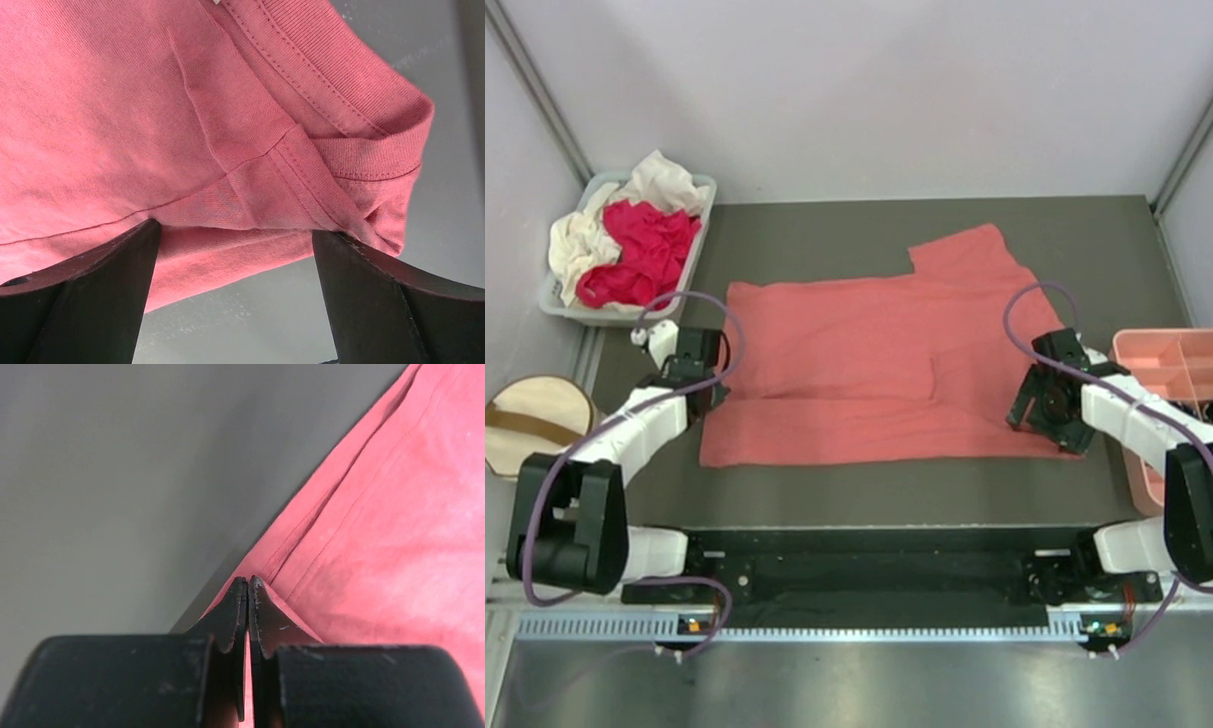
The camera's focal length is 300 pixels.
Operator: Need depth of point (350,444) from the camera. Measure in mm.
Robot: 167 mm.
Operator: Need depth of the t-shirt cloth at pixel (394,531) from the camera. Measure in mm.
Robot: 179 mm.
Operator: Need depth of point (225,608) from the camera. Measure in mm.
Robot: 101 mm.
Operator: Need depth of point (23,387) from the camera. Measure in mm.
Robot: 151 mm.
Operator: Need depth of point (111,589) from the camera. Measure in mm.
Robot: 174 mm.
Operator: Need depth of point (10,560) from the camera. Measure in mm.
Robot: 166 mm.
